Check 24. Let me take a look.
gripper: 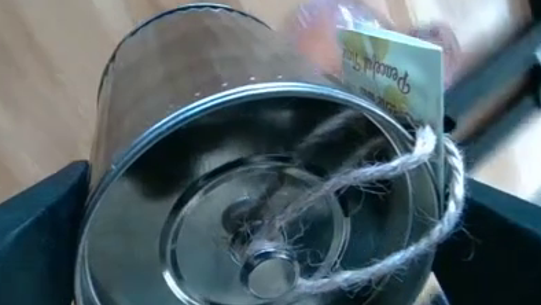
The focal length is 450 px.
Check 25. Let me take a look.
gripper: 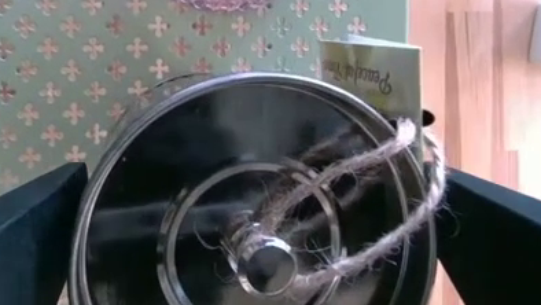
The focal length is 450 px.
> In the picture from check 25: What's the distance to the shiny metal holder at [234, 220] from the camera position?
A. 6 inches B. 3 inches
B.
